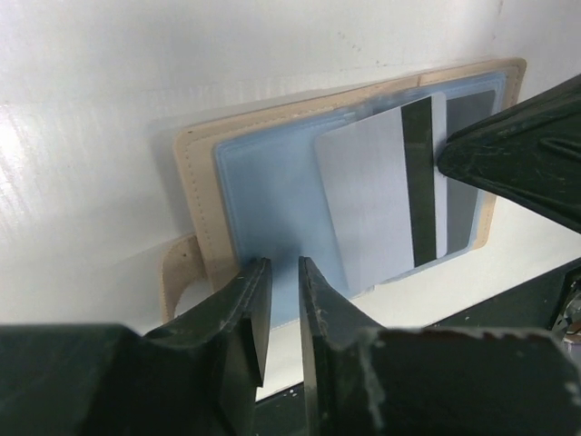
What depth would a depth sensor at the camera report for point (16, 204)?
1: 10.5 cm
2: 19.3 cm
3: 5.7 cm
1
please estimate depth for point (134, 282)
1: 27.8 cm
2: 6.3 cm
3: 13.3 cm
3
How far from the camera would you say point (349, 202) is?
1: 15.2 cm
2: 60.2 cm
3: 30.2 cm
1
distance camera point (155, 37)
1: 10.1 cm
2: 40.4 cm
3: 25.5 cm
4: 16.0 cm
1
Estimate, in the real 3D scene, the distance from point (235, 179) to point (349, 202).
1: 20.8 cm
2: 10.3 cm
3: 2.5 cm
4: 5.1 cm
4
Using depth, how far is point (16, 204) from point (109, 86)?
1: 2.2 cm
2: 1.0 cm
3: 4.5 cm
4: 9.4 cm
3
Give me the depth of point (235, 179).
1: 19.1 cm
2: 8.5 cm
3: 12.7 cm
3
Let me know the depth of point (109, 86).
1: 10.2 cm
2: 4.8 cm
1
